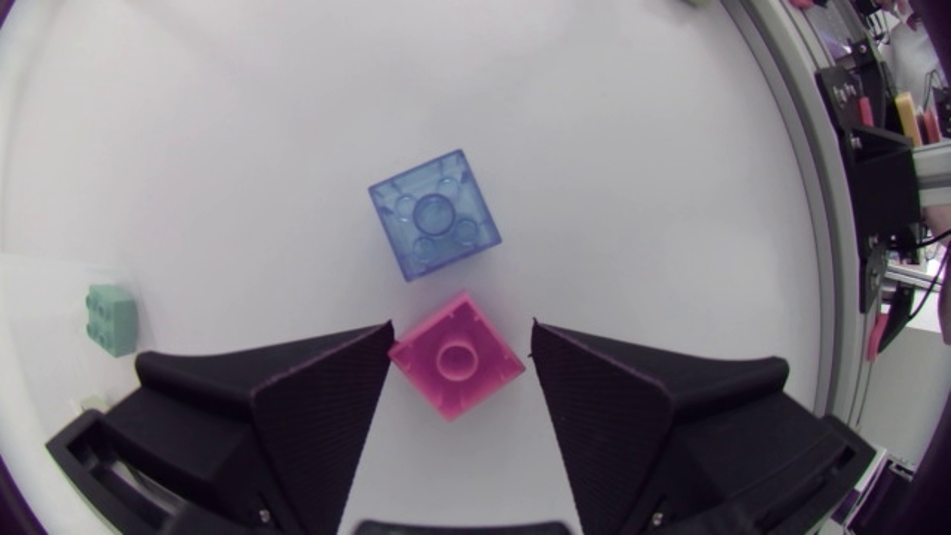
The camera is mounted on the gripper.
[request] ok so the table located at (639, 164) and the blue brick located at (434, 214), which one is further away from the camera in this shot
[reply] Farther: the table
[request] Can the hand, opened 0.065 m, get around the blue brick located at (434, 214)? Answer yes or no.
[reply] yes
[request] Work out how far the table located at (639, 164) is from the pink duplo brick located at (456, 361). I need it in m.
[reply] ~0.106 m
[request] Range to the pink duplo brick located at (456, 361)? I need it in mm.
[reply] That's 101 mm.
